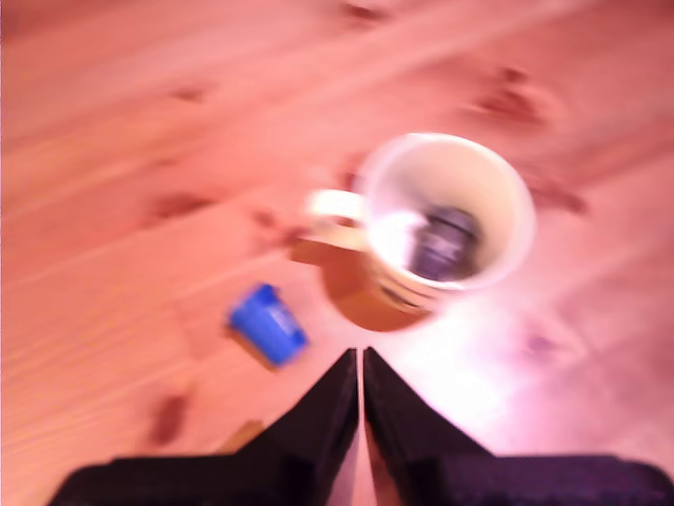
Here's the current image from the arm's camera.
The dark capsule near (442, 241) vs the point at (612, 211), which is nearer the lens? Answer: The dark capsule near (442, 241)
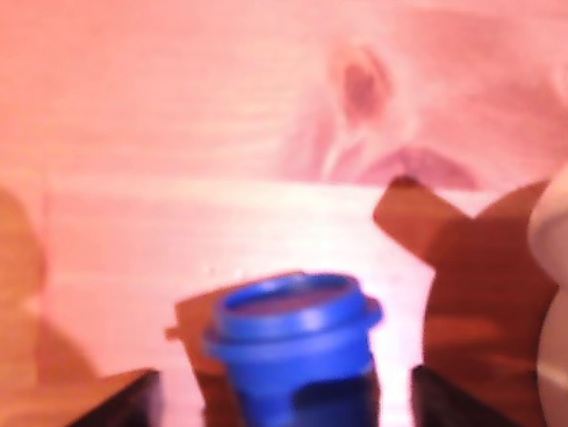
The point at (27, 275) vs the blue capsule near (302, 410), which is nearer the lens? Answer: The blue capsule near (302, 410)
